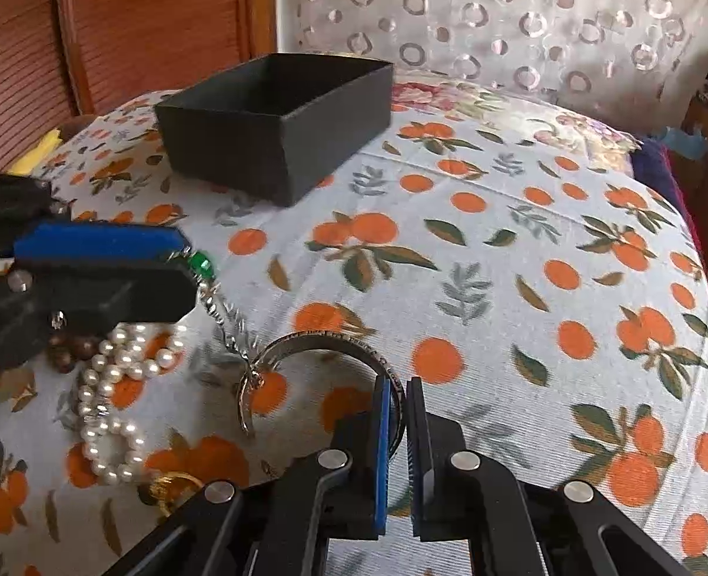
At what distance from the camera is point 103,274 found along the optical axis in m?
0.074

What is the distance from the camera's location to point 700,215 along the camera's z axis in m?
1.035

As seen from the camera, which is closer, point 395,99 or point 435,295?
point 435,295

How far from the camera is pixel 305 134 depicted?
18.3cm

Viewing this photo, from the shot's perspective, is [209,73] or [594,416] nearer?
[594,416]

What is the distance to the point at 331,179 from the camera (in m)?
0.224

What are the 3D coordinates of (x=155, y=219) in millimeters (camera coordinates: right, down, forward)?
(-130, -45, 208)

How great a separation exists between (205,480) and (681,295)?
0.267 meters

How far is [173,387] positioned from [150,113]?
374 millimetres

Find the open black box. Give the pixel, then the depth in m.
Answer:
[276,126], 0.165 m

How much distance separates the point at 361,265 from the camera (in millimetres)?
173

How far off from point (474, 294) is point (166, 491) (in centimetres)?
15.4

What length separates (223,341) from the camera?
14.7 cm

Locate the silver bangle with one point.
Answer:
(338, 344)

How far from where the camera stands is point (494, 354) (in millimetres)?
139

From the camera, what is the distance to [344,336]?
0.134m

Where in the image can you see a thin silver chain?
(226, 317)

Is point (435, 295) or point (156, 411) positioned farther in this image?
point (435, 295)

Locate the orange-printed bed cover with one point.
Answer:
(518, 285)

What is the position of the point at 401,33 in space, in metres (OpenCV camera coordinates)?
(0.219, -1.446, 1.681)

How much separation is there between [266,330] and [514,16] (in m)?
2.043
